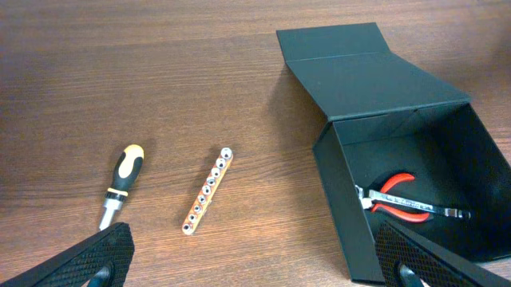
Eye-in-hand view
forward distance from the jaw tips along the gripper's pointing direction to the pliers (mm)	206
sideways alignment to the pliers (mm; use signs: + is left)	-158
